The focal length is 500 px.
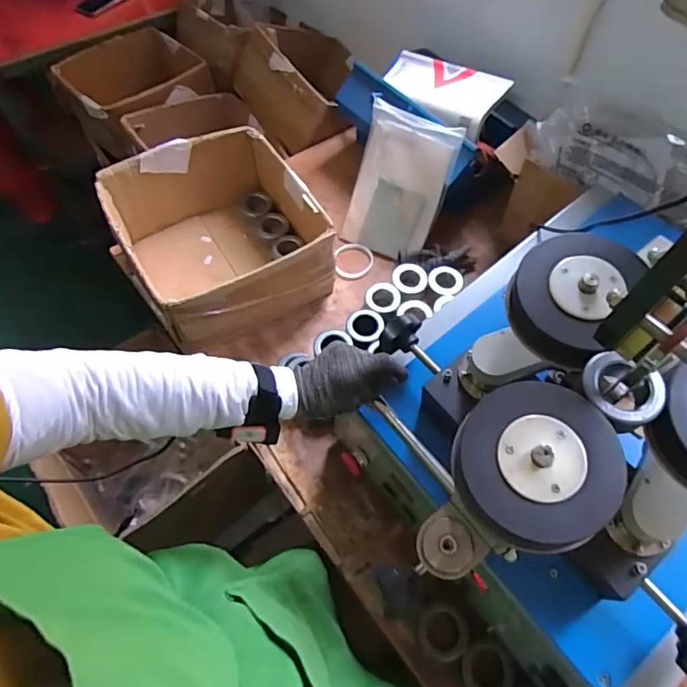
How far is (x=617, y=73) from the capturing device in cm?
78.7

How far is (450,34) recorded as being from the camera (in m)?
1.120

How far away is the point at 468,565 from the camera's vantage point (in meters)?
0.488

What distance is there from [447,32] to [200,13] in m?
0.619

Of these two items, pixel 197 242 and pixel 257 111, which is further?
pixel 257 111

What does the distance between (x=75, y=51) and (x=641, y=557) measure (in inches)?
62.38

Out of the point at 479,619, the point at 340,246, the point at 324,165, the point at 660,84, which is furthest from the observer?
the point at 324,165

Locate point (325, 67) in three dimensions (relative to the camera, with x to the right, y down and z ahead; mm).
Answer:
(-46, -733, 1309)

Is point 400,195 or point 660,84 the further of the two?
point 400,195

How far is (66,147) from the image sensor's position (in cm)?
154.2

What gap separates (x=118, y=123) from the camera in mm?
1166

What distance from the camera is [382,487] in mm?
737

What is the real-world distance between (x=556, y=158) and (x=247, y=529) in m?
1.071

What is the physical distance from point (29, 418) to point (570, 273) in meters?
0.475

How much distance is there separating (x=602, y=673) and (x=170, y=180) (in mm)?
1000

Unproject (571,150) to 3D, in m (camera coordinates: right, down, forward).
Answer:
(0.405, -0.343, 0.863)

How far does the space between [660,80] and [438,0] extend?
53.0 centimetres

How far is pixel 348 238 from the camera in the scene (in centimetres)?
104.3

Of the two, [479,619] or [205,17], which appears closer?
[479,619]

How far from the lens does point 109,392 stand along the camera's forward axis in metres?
0.433

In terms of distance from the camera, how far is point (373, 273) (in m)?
1.015

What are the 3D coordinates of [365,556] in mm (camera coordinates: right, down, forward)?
(33, 314, 749)

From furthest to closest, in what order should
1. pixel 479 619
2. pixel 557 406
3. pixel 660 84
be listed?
pixel 660 84, pixel 479 619, pixel 557 406
